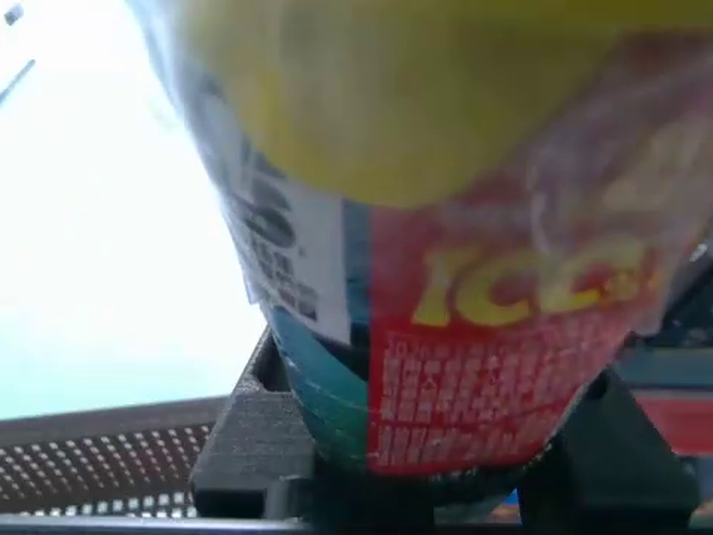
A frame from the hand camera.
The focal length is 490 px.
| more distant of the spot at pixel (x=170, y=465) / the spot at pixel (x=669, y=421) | spot at pixel (x=170, y=465) |
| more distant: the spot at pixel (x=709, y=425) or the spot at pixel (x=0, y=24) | spot at pixel (x=0, y=24) |
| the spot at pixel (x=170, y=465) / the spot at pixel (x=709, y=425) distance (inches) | 13.7 |
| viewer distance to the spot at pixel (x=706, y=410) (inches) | 10.9 |
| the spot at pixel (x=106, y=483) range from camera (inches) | 13.7 |
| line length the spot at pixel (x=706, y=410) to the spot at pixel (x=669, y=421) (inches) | 0.9 |
